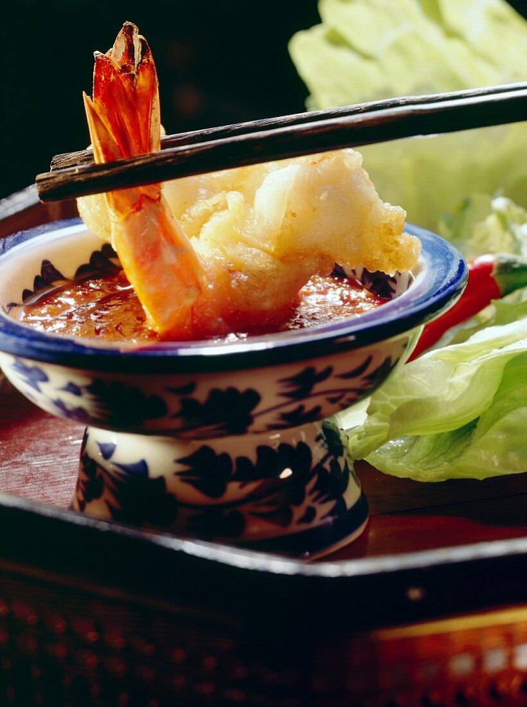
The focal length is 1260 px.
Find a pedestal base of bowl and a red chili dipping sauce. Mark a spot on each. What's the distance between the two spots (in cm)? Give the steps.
Pedestal base of bowl: pixel (229, 487), depth ~ 26.7 cm
Red chili dipping sauce: pixel (130, 324), depth ~ 27.3 cm
Offset in the image plane ~ 4.1 cm
Depth offset = 27.3 - 26.7 = 0.6 cm
Straight-line distance = sqrt(offset in the image plane**2 + depth offset**2) = sqrt(4.1**2 + 0.6**2) = 4.1 cm
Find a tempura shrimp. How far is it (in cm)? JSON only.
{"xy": [229, 218], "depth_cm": 27.2}
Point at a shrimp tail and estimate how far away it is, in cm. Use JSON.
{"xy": [145, 204], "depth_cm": 25.8}
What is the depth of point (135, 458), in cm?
27.1
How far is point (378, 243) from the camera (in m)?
0.266
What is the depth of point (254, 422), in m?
0.250
